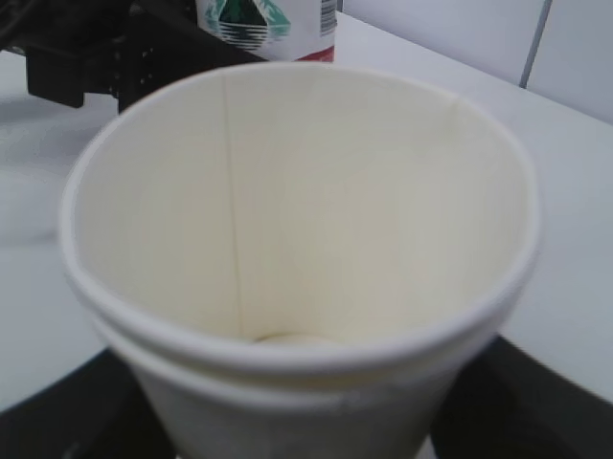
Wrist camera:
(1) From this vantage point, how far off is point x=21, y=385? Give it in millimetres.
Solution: Point x=21, y=385 sits about 175 millimetres away.
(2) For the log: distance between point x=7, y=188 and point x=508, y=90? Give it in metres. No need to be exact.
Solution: Approximately 0.41 metres.
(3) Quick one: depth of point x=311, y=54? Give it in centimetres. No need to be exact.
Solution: I'd estimate 21 centimetres.
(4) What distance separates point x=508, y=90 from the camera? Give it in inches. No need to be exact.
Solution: Its depth is about 17 inches.
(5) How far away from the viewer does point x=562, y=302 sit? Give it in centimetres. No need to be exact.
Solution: 21 centimetres.
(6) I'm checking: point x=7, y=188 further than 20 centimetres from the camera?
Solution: Yep
